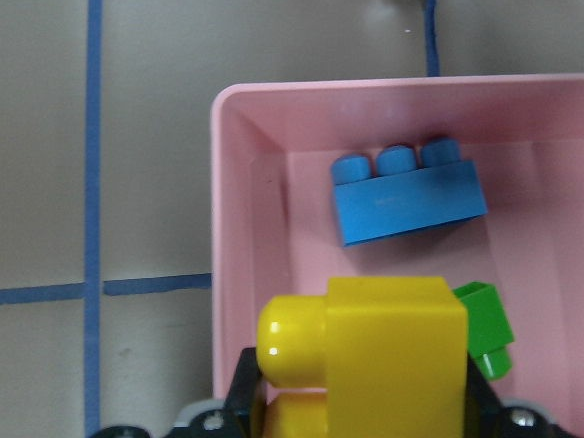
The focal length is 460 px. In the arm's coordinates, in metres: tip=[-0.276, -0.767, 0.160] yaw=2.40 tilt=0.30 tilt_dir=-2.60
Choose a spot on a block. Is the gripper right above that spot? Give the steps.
Block: pixel (410, 197)
Where the gripper would land: (358, 366)
Offset right in the picture ~ 0.055 m
Offset up in the picture ~ 0.082 m
Picture right, in the arm's axes = (cos(yaw), sin(yaw)) = (cos(2.40), sin(2.40)) = (-0.737, 0.675)
Picture up, in the arm's axes = (-sin(yaw), cos(yaw)) = (-0.675, -0.737)
Move = offset right * picture right + offset up * picture up = 0.055 * (-0.737, 0.675) + 0.082 * (-0.675, -0.737) = (-0.096, -0.023) m
Goal = tip + move = (-0.276, -0.767) + (-0.096, -0.023) = (-0.372, -0.790) m
Distance to move = sqrt((-0.096)**2 + (-0.023)**2) = 0.099 m
Lined up (within 0.02 m)? 0.099 >= 0.02, so no
